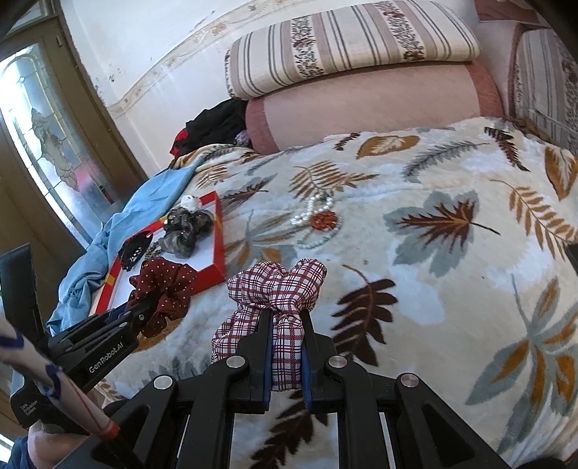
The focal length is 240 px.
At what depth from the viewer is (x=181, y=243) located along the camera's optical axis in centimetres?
35.0

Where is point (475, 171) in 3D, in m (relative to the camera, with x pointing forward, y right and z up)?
(0.277, 0.294, 0.107)

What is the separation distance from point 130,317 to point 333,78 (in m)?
0.67

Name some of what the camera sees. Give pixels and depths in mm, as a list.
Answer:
- plaid scrunchie (278,285): 112 mm
- tray (219,236): 347 mm
- leaf-patterned blanket (439,228): 235 mm

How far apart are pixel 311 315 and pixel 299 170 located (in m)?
0.34

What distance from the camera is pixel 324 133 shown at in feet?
2.02

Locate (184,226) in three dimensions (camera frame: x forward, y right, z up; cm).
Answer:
(35.2, -16.8, 1.5)

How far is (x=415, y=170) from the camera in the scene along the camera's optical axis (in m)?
0.34

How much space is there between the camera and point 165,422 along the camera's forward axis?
0.138 ft

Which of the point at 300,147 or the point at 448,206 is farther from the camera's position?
the point at 300,147

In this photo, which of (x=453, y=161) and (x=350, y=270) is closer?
(x=350, y=270)

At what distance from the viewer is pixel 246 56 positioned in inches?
22.11

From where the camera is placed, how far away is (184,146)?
896 mm

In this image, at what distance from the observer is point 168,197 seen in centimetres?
65.3

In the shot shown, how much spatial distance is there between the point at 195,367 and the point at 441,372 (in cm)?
22.7

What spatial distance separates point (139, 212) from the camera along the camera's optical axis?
66.2 centimetres

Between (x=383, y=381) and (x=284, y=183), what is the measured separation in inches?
16.17

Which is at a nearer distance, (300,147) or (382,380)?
(382,380)
